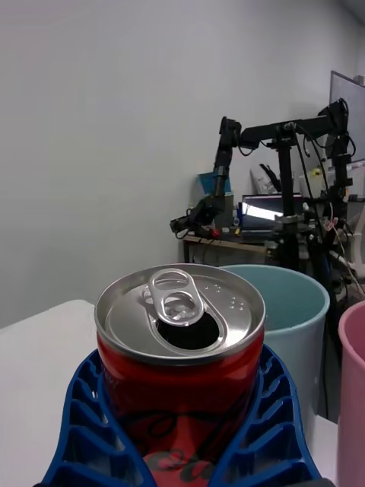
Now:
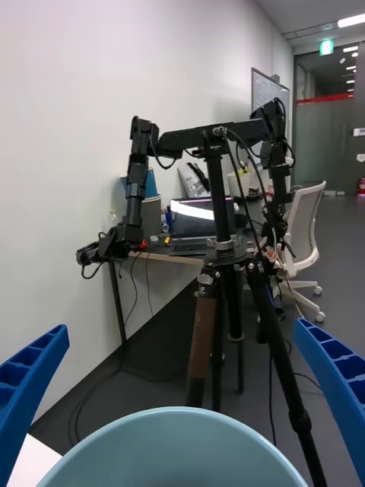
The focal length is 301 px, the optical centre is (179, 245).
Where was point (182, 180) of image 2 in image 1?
[253, 181]
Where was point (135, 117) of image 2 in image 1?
[224, 117]
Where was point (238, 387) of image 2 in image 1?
hidden
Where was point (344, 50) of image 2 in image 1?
out of view
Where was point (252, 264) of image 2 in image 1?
[312, 235]
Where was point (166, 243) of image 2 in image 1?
[236, 234]
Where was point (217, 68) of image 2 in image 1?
[294, 73]
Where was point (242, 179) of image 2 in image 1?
[314, 181]
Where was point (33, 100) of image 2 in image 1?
[135, 108]
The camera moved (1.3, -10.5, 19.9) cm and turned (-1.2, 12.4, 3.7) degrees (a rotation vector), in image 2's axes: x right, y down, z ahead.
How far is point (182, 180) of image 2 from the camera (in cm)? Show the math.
In image 1: (253, 181)
Lens distortion: small
Without the rotation = (253, 181) rotated by (1.2, -12.4, -3.7) degrees = (182, 174)
Parallax in y = 174 - 180 = -6 px, too small to triangulate
Depth by eye ~ 237.1 cm
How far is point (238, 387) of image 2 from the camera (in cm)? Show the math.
In image 1: hidden, so can't triangulate
Depth by eye ~ 152.6 cm
